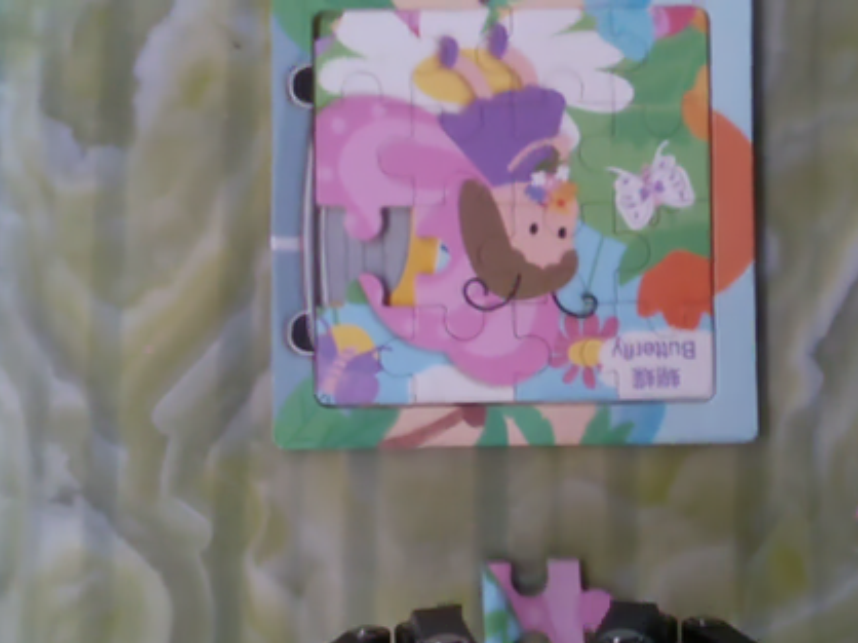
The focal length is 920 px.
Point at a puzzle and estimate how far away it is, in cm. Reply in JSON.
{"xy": [505, 280], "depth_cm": 28.2}
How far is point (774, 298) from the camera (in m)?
0.29
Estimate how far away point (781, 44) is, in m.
0.29
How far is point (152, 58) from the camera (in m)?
0.29
